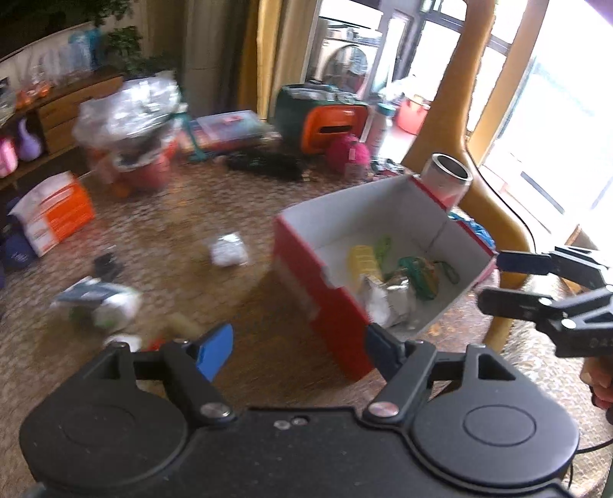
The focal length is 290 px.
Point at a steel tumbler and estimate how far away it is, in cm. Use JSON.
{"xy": [448, 180], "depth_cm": 45.8}
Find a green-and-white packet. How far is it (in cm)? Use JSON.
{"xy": [96, 303], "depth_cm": 26.2}
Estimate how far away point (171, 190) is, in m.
0.494
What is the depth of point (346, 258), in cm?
45.6
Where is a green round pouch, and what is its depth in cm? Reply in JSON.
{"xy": [418, 272], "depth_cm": 41.2}
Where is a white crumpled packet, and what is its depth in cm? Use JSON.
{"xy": [228, 249], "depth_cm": 40.3}
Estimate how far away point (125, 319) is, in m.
0.302
